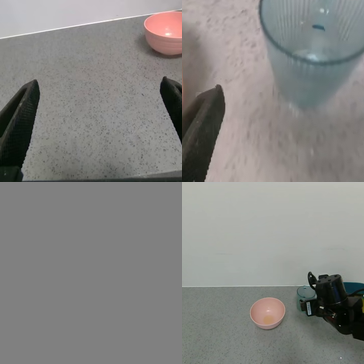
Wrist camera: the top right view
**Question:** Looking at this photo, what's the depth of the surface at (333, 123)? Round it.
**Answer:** 26 cm

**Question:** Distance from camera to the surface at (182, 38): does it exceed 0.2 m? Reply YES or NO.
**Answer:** YES

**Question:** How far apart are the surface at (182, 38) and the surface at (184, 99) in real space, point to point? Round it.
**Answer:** 7 cm

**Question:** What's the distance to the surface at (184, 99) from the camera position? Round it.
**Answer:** 28 cm

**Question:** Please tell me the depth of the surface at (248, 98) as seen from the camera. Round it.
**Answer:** 27 cm

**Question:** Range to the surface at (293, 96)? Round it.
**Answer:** 25 cm

